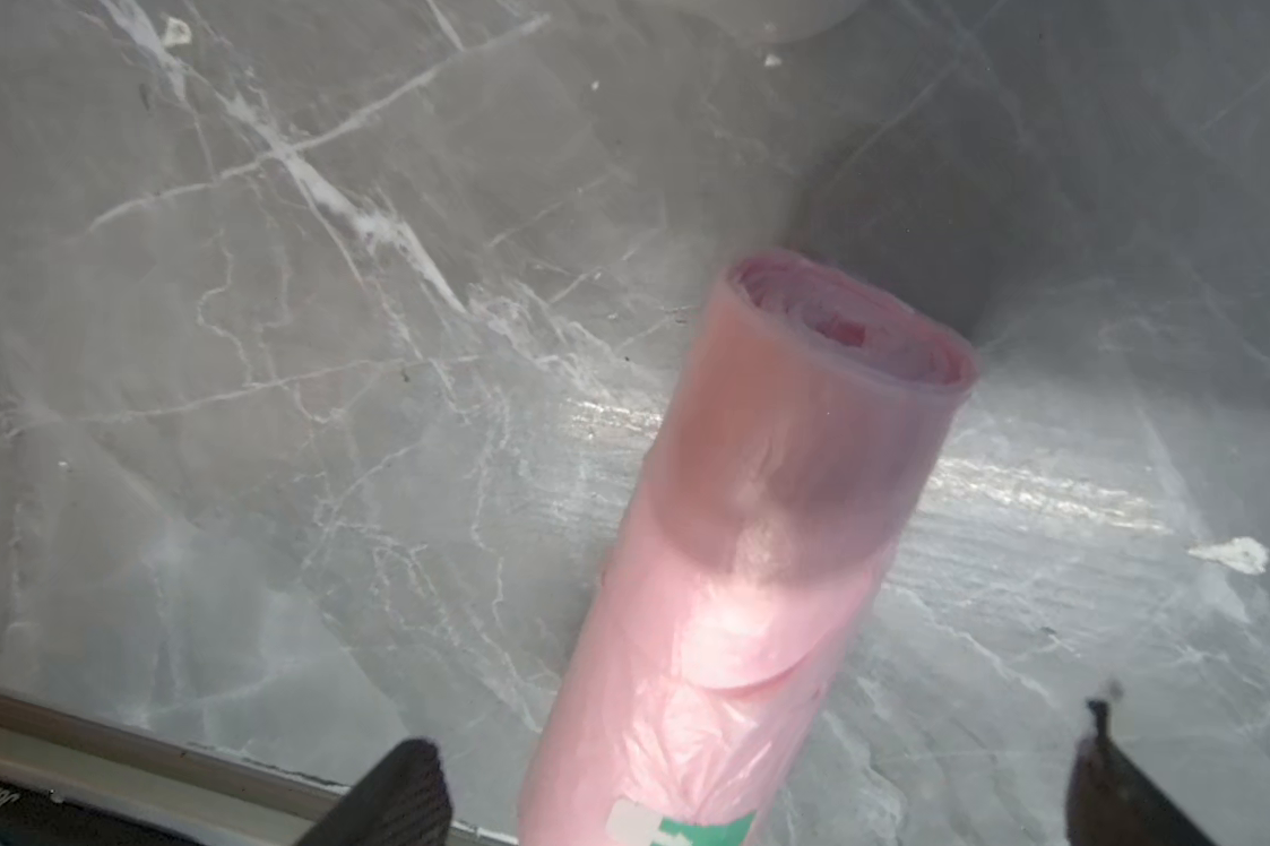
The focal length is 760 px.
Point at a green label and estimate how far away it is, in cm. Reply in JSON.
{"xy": [677, 842], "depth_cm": 13.9}
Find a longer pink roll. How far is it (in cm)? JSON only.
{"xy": [828, 380], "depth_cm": 10.9}
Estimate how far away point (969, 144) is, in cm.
14.1
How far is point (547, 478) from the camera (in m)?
0.182
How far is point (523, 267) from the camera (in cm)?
16.8
